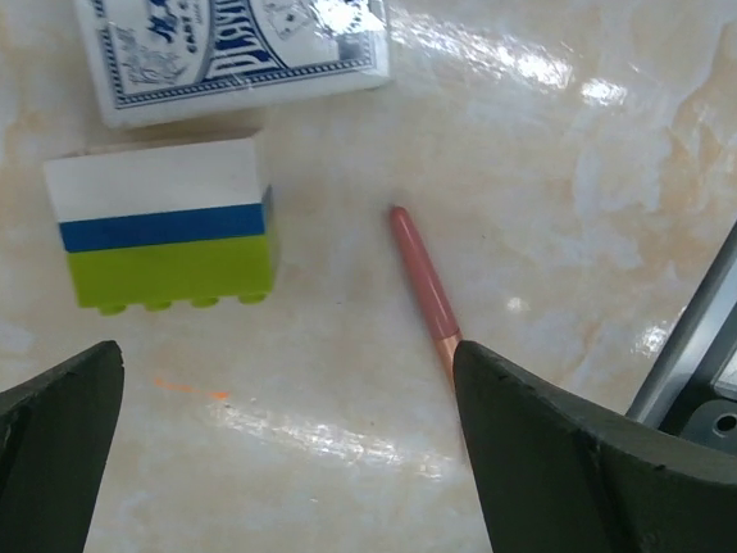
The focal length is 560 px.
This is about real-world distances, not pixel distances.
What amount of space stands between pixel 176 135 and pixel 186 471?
0.462 feet

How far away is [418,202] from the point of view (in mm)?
198

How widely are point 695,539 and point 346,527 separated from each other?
0.205 metres

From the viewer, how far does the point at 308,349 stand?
215 mm

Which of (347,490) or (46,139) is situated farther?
(347,490)

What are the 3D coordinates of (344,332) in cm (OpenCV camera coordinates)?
(-1.0, 2.2, 21.4)

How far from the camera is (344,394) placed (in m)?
0.223

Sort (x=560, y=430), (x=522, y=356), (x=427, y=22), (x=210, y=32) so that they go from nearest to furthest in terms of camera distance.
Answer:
(x=560, y=430) → (x=210, y=32) → (x=427, y=22) → (x=522, y=356)

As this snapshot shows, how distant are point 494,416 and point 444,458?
12.4cm

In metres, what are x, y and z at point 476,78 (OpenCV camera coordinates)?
(0.035, -0.065, 0.186)

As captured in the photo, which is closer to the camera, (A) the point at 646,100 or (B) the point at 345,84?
(B) the point at 345,84

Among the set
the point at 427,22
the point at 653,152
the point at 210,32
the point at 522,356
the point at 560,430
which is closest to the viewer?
the point at 560,430

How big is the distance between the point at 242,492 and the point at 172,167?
0.149 m

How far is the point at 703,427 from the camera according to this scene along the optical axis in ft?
0.755

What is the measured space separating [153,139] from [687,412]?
0.226 m

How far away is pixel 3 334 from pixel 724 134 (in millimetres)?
272

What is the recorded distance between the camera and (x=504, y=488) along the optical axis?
0.116 metres

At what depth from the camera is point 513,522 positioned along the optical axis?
0.369 ft

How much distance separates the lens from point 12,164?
0.597ft

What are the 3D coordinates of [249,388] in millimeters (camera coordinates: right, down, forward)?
(-48, 45, 219)

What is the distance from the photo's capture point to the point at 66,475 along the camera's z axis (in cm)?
10.3

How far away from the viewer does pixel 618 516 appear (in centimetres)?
7.8

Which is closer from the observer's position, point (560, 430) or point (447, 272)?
point (560, 430)
